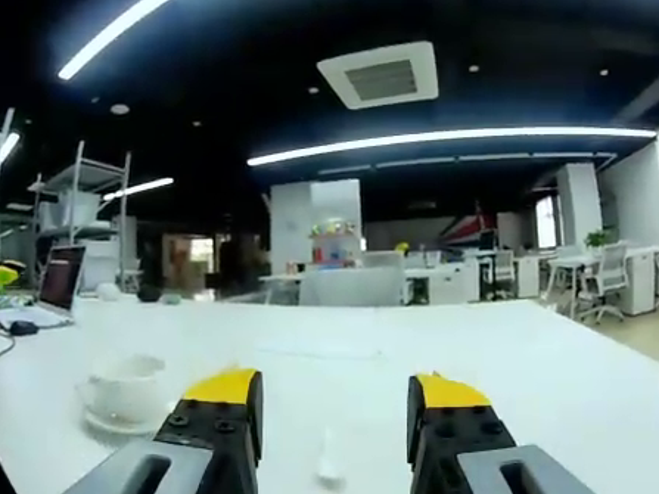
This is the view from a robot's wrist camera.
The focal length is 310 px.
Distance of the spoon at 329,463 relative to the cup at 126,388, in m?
0.22 m

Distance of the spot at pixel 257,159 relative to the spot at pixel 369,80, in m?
2.66 m

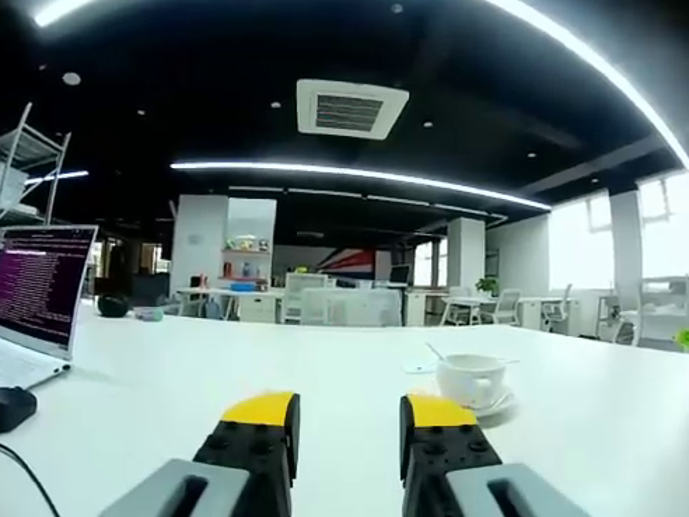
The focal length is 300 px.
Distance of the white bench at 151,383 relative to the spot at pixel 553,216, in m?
6.58 m

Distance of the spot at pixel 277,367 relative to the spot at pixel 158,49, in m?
2.57 m

